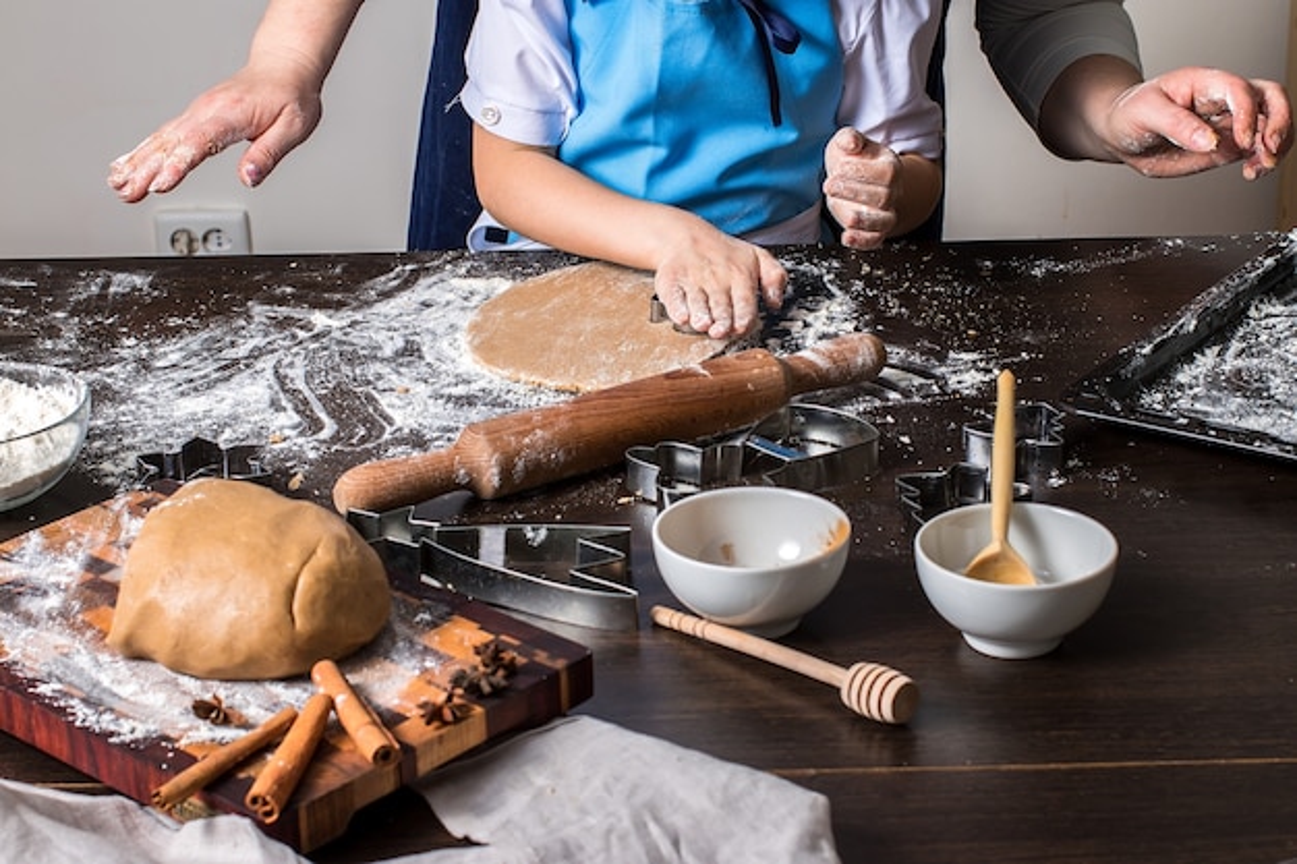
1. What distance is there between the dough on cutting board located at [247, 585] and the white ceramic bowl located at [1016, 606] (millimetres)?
roughly 429 millimetres
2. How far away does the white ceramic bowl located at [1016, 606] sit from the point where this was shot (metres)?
The depth is 1.437 metres.
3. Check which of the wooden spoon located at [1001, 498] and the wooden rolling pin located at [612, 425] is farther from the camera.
The wooden rolling pin is the farther one.
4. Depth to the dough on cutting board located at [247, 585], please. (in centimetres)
141.2 centimetres or so.
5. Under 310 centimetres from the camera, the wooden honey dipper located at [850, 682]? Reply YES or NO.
YES
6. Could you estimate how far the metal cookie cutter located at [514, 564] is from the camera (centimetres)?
Its depth is about 160.8 centimetres.
